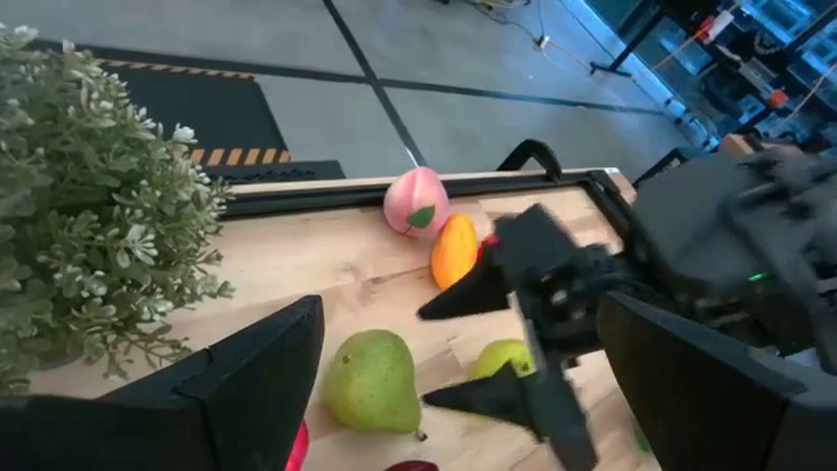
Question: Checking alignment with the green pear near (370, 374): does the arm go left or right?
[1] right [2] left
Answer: [2] left

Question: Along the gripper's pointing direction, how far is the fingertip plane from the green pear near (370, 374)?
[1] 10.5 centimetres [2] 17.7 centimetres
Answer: [2] 17.7 centimetres

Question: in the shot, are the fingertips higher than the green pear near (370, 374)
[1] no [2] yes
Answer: [2] yes

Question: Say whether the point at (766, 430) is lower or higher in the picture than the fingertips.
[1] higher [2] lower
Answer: [2] lower

